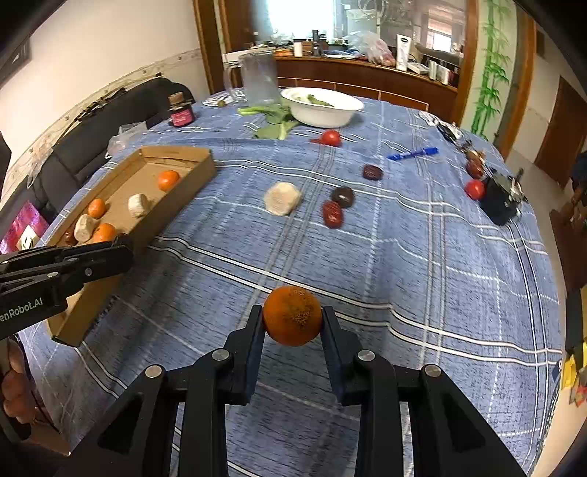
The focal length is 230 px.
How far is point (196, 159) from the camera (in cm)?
28.8
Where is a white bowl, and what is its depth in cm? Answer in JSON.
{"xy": [323, 110], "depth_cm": 31.5}
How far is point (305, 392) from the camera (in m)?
0.136
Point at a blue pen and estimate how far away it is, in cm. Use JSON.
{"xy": [412, 153], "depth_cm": 30.4}
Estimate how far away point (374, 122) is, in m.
0.380
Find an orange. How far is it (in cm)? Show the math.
Pixel: (292, 315)
Edge pixels: (263, 316), (322, 316)
Span in pixels = 322 − 263 = 59 px
True span ≈ 2.9 cm
Distance from the camera = focal length × true span / span in pixels = 230 × 2.9 / 59 = 11.3 cm
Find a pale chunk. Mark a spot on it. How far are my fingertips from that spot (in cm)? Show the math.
Where the fingertips would meet: pixel (292, 315), depth ≈ 12.9 cm
Pale chunk: pixel (282, 198), depth ≈ 22.3 cm
Ahead = object depth − fingertip depth = 22.3 − 12.9 = 9.4 cm
Right of the fingertips ≈ -0.9 cm
Down from the fingertips ≈ -9.2 cm
Total distance = √(ahead² + right² + down²) = √(9.4² + (-0.9)² + (-9.2)²) = 13.2 cm
